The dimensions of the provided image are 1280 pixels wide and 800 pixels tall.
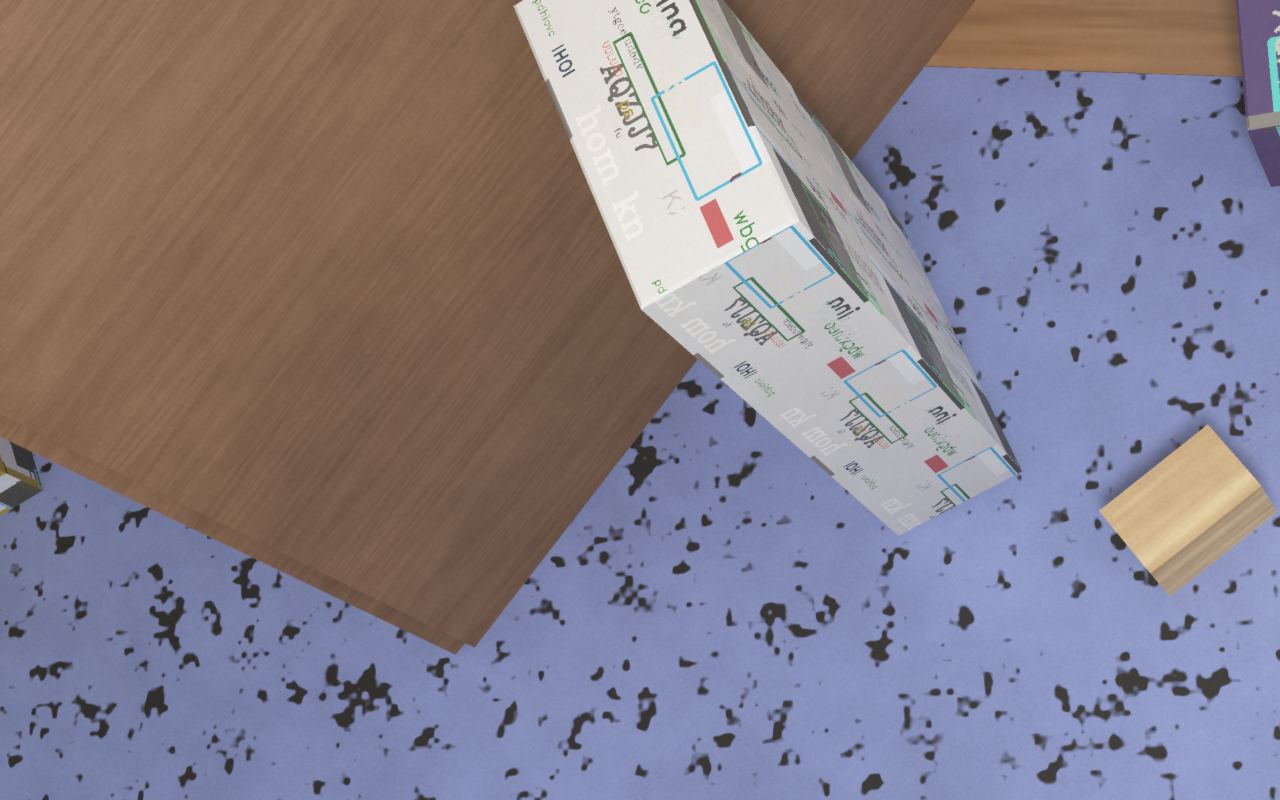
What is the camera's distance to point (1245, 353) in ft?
2.143

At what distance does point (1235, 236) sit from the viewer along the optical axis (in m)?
0.665

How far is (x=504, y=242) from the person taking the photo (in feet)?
2.024

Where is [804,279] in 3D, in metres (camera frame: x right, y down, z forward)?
(0.036, -0.026, 0.529)

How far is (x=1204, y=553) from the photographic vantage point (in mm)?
630

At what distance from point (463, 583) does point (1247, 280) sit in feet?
0.769

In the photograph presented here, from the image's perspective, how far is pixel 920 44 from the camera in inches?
27.96

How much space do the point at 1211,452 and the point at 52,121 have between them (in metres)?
0.306

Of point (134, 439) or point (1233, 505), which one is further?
point (1233, 505)

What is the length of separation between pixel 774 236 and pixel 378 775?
275 mm

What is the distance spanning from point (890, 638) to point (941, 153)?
0.475 ft

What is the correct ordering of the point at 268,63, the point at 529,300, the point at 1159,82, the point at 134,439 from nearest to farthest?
the point at 268,63
the point at 134,439
the point at 529,300
the point at 1159,82

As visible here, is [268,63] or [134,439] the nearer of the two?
[268,63]

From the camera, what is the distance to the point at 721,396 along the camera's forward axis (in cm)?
71.2

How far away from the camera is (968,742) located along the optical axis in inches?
25.58

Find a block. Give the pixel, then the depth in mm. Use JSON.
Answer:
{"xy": [1189, 510], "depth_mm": 620}

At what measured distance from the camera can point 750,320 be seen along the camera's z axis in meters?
0.537

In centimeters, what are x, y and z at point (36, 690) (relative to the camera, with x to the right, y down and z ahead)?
(-19.3, 9.3, 77.6)
